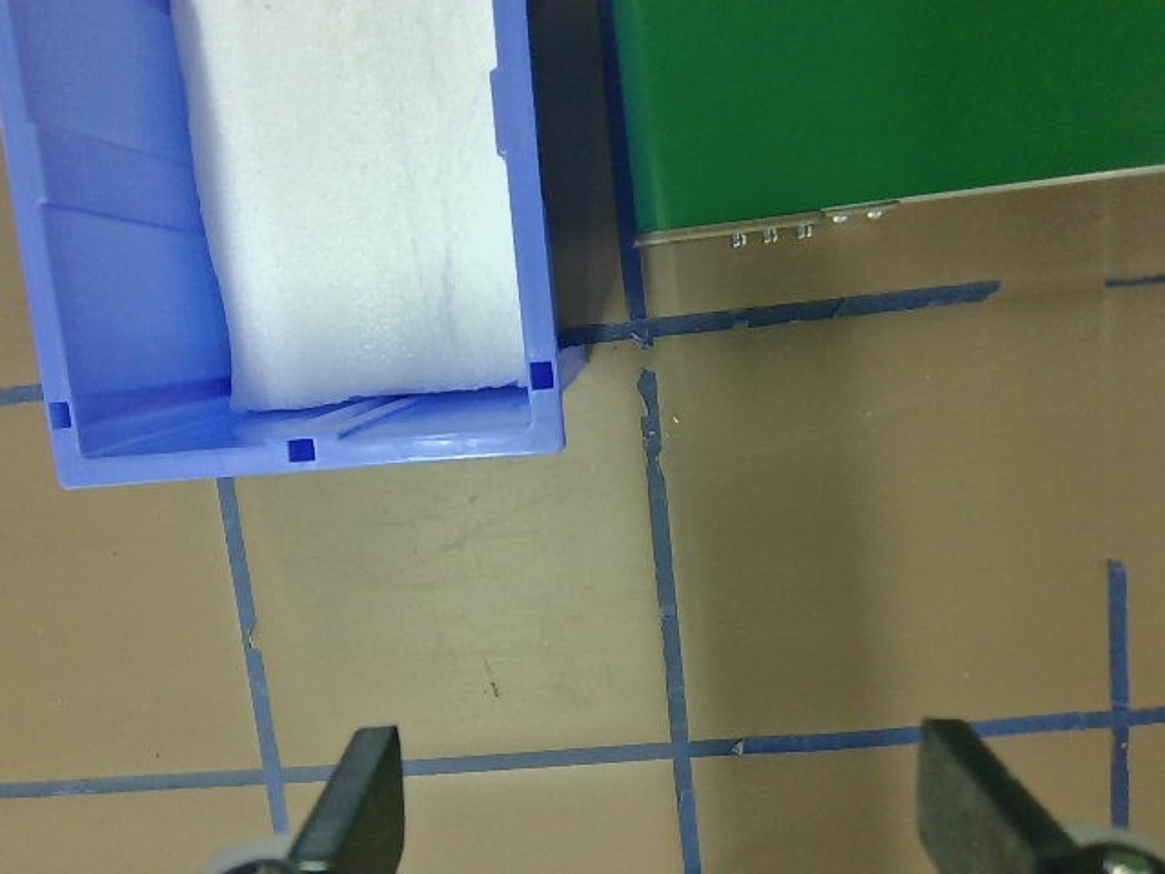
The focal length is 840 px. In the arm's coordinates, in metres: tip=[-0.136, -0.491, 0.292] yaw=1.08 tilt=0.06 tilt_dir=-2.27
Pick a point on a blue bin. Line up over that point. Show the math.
Blue bin: at (122, 286)
Going straight down, the gripper lands at: (646, 489)
Gap right in the image ≈ -0.222 m
Gap up in the image ≈ 0.108 m
Image right, in the arm's axes = (cos(yaw), sin(yaw)) = (cos(1.08), sin(1.08)) = (0.471, 0.882)
Image up, in the arm's axes = (-sin(yaw), cos(yaw)) = (-0.882, 0.471)
Move = gap right × image right + gap up × image up = -0.222 × (0.471, 0.882) + 0.108 × (-0.882, 0.471) = (-0.200, -0.145) m
Target = tip + move = (-0.136, -0.491) + (-0.200, -0.145) = (-0.336, -0.636) m
Length of the move = √((-0.200)² + (-0.145)²) = 0.247 m
Lined up to begin with (within 0.02 m)? 0.247 ≥ 0.02, so no
